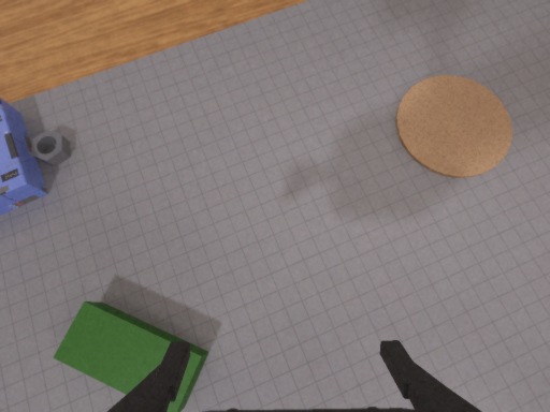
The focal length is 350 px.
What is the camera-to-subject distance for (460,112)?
31.7cm

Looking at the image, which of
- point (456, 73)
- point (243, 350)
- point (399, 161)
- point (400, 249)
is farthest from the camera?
point (456, 73)

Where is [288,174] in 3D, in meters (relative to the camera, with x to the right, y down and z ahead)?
(0.012, -0.028, 0.306)

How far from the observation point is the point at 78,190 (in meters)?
0.30

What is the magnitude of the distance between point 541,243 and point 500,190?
0.05 m

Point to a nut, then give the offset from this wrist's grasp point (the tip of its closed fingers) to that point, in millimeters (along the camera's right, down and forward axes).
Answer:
(46, 143), offset (-207, -116, 161)

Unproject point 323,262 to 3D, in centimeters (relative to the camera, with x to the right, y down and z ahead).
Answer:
(4.0, 4.6, 28.4)

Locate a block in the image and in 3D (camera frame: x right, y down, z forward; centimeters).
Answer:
[122,350], at (-10.4, 9.9, 24.1)

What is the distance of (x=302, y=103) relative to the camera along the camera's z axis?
32.6cm

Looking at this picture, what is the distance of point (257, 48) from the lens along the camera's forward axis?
34.4 centimetres

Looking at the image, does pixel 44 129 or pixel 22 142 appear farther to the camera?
pixel 44 129

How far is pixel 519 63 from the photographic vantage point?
0.34 m

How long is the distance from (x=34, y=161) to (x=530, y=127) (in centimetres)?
44.1

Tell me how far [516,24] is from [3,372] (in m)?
0.55

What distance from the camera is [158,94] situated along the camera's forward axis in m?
0.33

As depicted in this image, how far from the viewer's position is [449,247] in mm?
286

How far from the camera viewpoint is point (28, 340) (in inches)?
10.59

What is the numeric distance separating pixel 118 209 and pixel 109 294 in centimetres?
7.0

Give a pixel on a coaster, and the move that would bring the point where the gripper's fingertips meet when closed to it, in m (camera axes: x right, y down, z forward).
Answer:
(453,127), offset (0.155, -0.131, 0.164)

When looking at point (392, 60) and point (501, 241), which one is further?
point (392, 60)
